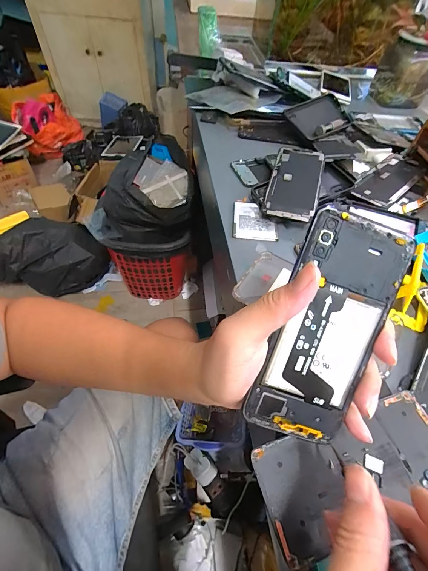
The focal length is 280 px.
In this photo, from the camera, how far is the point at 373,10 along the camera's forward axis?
2.320ft

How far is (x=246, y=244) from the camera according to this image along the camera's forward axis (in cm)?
37.8

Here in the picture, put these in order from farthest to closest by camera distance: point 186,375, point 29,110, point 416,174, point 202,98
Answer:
1. point 29,110
2. point 202,98
3. point 416,174
4. point 186,375

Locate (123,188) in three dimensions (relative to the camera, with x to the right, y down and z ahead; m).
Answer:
(-0.235, -0.252, 0.748)

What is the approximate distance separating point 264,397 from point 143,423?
317mm

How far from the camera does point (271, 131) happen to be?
0.532 metres

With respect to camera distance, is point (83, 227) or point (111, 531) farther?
point (83, 227)

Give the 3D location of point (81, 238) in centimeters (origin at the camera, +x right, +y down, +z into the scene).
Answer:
(-51.3, -18.2, 111.0)

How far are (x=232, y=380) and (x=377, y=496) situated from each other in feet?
0.319

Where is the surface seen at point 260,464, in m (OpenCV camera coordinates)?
(0.035, 0.136, 0.214)

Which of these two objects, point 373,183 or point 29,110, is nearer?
point 373,183

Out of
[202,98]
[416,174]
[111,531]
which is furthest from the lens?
[202,98]

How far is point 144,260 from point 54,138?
47.95 inches

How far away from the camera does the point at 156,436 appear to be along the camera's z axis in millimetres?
463

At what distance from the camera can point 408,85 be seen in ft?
2.066

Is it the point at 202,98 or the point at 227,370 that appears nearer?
the point at 227,370

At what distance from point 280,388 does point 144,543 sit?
1.444 ft

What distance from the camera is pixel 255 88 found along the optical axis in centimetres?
56.3

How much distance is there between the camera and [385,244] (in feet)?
0.627

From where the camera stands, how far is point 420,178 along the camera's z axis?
42.5cm

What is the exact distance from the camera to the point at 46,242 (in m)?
1.037

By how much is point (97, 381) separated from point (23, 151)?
1.516 m

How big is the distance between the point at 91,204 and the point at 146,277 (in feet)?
1.608
